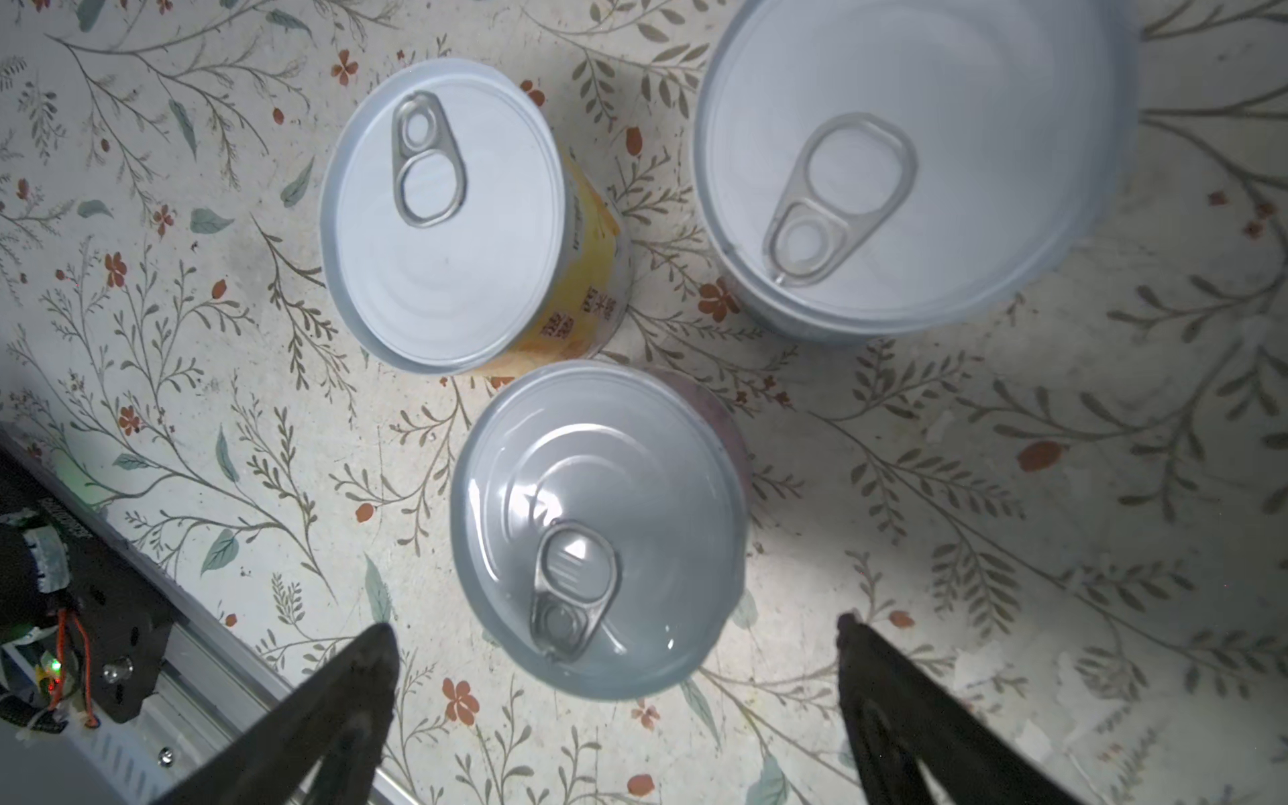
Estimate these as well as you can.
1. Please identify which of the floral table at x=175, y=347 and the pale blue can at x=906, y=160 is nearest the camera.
The pale blue can.
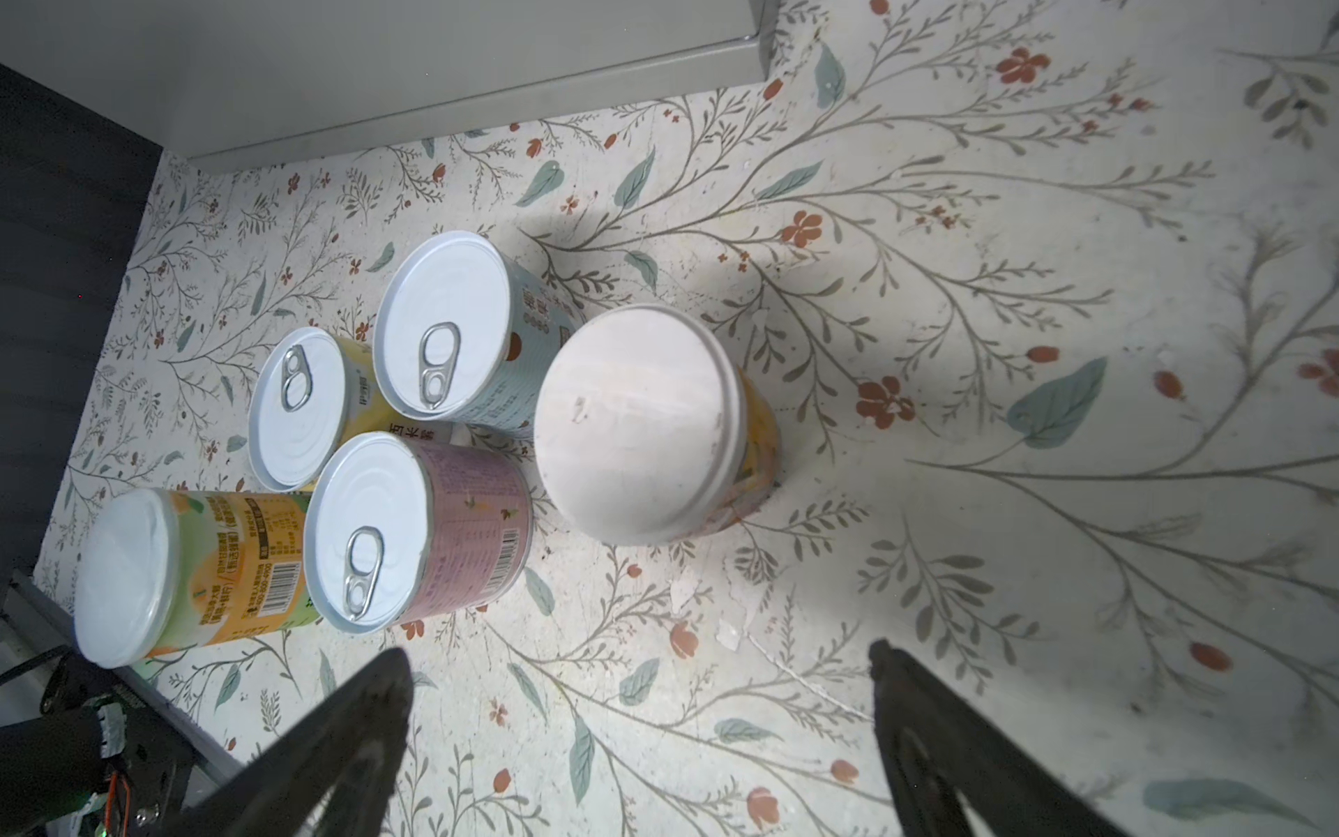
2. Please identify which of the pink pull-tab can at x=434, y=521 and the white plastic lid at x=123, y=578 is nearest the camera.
The pink pull-tab can.
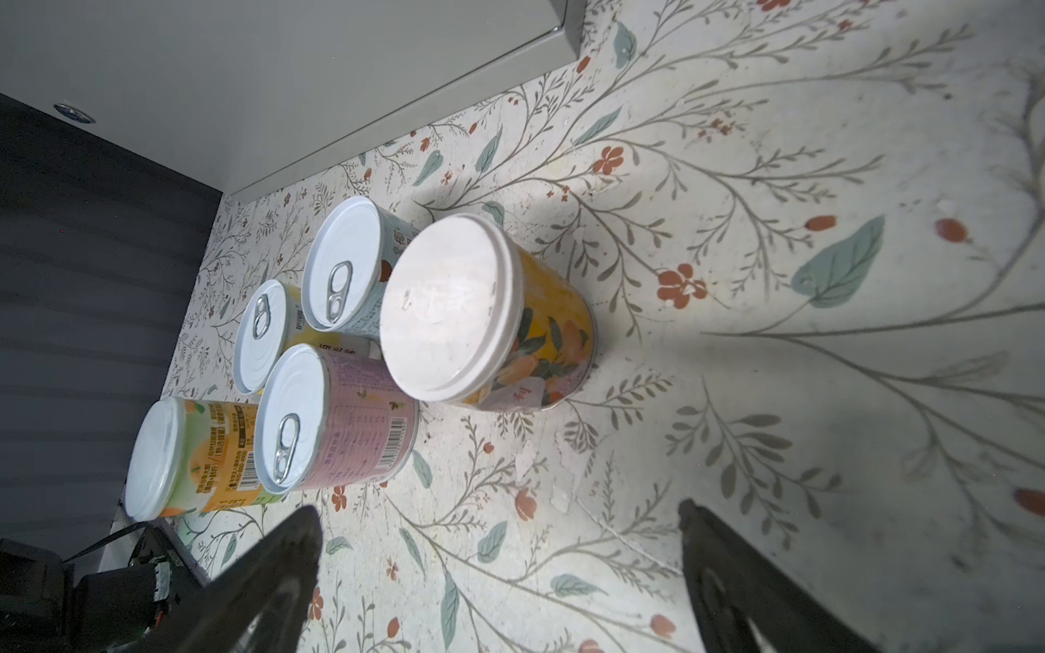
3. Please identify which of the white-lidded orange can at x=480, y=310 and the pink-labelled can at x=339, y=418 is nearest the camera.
The white-lidded orange can.
